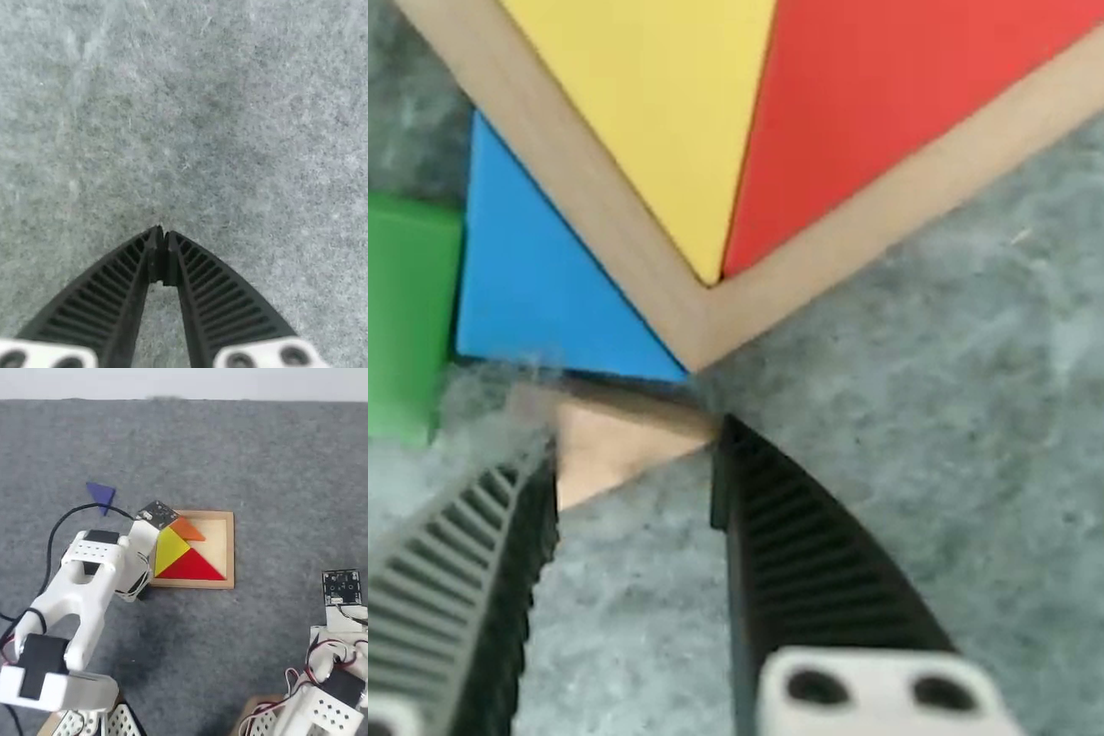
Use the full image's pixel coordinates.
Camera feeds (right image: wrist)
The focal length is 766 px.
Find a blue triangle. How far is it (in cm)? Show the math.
Position in the image: (544, 272)
Edges: (455, 346), (583, 244)
Size in pixels = sqrt((583 - 455)**2 + (346 - 244)**2) = 164 px
True size ~ 2.2 cm
Distance from the camera = focal length * true size / size in pixels = 766 * 2.2 / 164 = 10.3 cm
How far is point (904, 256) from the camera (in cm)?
10.6
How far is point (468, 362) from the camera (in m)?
0.109
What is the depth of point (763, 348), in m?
0.113
